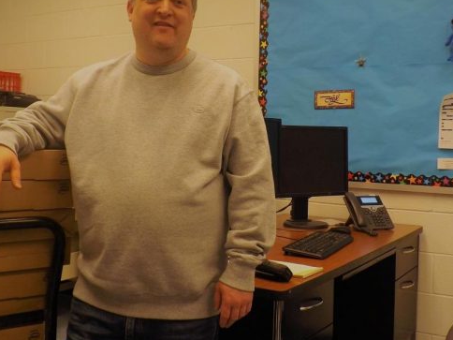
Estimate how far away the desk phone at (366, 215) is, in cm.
272.1
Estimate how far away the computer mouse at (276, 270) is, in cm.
166.9
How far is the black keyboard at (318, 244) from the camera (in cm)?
212.9
